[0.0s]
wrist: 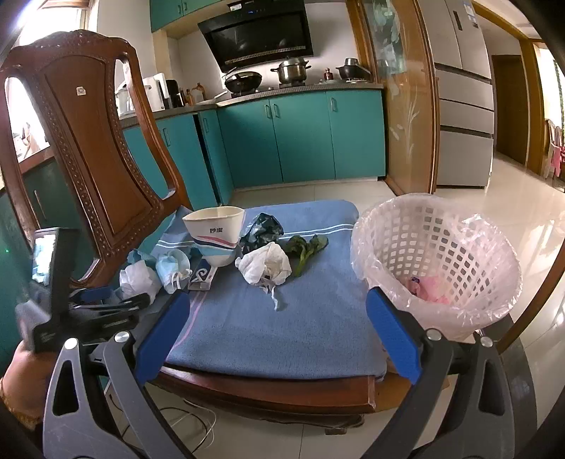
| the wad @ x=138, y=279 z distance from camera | 276 millimetres |
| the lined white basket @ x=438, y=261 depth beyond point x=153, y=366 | 291 millimetres |
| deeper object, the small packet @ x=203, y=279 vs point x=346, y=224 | Point x=346, y=224 |
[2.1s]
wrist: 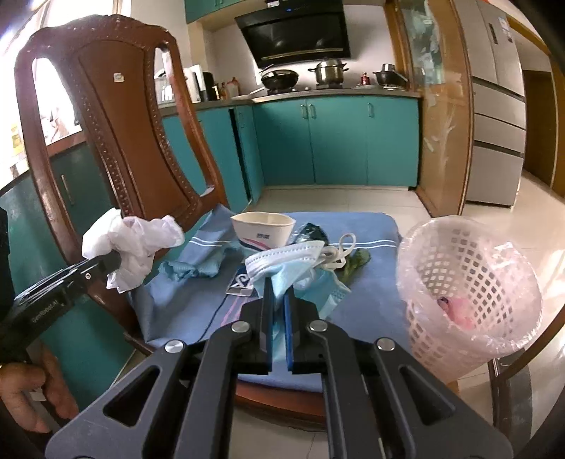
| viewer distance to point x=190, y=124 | 441 millimetres |
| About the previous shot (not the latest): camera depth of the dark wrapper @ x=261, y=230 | 338 millimetres |
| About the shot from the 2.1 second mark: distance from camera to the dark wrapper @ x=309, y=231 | 336 millimetres |
